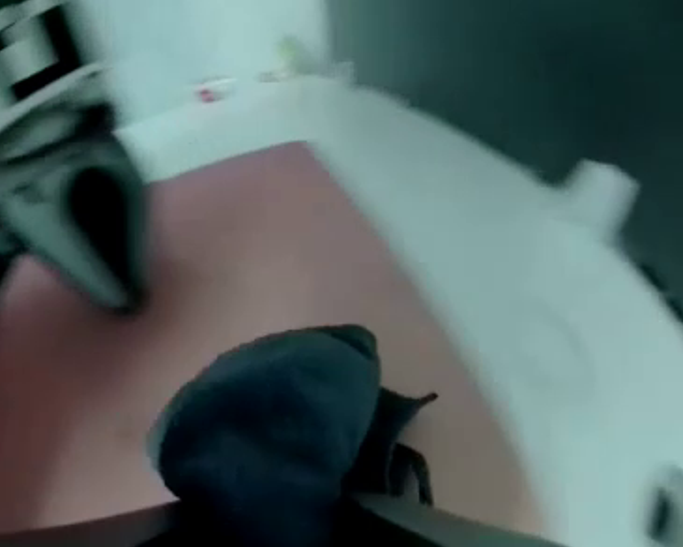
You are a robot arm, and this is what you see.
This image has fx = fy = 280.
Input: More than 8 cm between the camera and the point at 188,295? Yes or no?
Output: yes
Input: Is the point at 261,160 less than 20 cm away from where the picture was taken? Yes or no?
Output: no
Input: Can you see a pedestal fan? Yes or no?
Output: no
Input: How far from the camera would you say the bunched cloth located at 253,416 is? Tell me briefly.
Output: About 8.3 cm from the camera.
